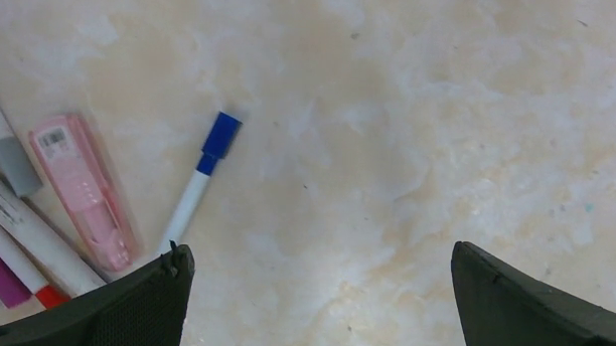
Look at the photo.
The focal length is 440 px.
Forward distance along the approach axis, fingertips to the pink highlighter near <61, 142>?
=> 3.1 inches
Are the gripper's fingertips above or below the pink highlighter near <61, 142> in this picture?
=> below
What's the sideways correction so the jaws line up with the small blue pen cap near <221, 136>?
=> left: 2.1 inches
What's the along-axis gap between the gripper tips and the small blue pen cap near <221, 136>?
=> 3.5 inches
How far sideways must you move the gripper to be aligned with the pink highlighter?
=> left: 5.2 inches
